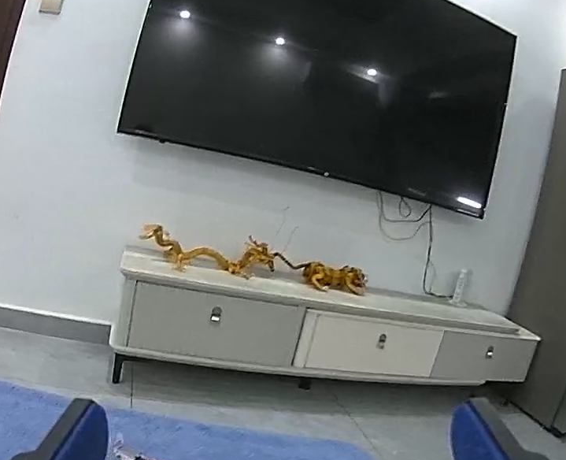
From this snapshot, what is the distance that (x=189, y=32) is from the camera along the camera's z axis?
1600 mm

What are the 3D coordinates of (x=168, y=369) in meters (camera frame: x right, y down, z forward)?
(-0.435, 0.520, 1.733)

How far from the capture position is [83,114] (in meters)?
1.616

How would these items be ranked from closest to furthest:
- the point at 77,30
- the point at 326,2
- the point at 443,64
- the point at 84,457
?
the point at 84,457 < the point at 77,30 < the point at 326,2 < the point at 443,64

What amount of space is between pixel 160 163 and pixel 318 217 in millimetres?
649

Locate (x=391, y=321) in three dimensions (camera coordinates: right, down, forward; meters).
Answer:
(0.409, 0.341, 1.762)

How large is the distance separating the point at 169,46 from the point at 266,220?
753 mm

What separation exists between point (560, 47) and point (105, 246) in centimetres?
239.4

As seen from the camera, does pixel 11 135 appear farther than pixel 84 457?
Yes

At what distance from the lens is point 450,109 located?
6.304 ft

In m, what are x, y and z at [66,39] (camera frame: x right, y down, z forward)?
(-0.787, -0.711, 1.551)

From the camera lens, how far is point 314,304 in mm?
1663

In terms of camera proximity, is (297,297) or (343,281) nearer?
(297,297)

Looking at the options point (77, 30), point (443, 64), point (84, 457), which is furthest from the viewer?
point (443, 64)

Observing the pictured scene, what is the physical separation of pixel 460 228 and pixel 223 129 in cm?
116.2

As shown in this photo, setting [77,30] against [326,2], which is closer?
[77,30]

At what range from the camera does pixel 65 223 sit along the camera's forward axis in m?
1.664

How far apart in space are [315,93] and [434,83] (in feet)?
1.735

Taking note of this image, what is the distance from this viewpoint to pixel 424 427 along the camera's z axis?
1699mm

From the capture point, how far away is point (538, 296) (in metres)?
2.094

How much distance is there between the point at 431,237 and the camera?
2076 mm

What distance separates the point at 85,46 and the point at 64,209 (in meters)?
0.611

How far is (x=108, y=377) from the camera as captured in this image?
1540 mm
